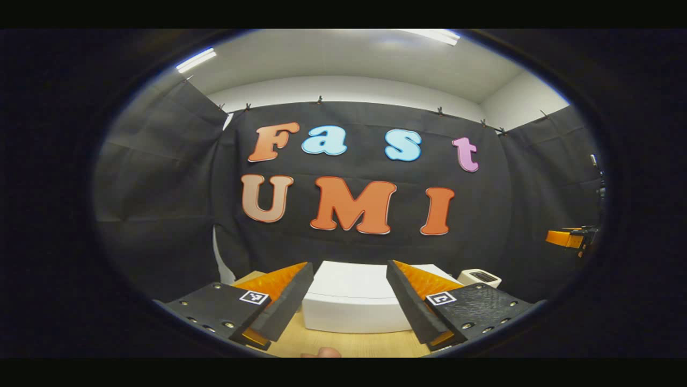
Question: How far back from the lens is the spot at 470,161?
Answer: roughly 66.5 cm

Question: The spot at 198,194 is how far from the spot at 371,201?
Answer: roughly 95.0 cm

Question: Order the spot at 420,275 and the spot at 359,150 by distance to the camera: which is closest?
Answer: the spot at 420,275

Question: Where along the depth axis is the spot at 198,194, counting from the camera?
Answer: roughly 72.7 cm

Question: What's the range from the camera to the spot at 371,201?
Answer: roughly 70.1 cm

